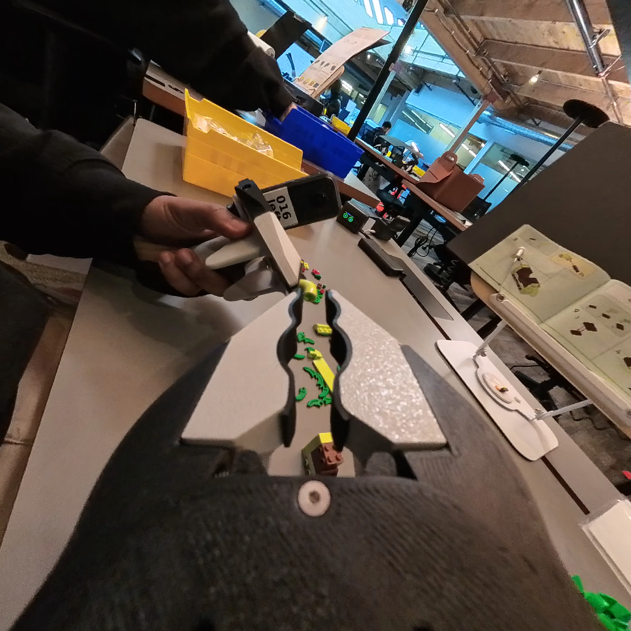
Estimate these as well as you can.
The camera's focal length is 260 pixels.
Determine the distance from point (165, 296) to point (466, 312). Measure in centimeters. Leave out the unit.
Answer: 223.4
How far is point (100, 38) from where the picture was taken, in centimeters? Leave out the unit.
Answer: 62.5
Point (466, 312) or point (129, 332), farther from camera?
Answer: point (466, 312)
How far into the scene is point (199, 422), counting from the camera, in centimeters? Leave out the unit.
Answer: 6.7
